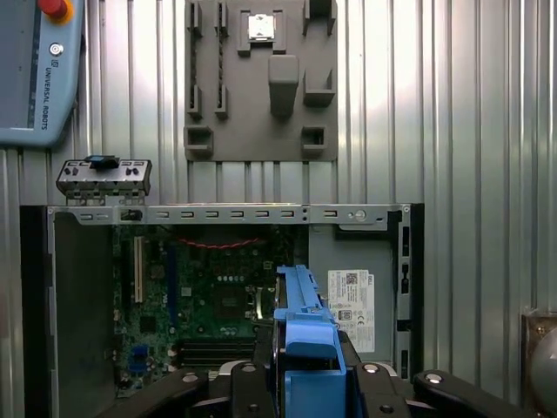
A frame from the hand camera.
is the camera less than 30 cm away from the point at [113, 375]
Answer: No
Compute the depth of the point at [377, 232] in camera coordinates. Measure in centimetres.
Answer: Roughly 31.4 cm from the viewpoint.
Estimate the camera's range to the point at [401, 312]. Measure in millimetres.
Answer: Close to 309 mm.
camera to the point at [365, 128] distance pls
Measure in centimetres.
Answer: 47.1 cm.
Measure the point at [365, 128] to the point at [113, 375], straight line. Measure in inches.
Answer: They're about 18.9 in apart.
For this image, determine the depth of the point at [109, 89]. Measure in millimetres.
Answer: Maybe 472 mm.
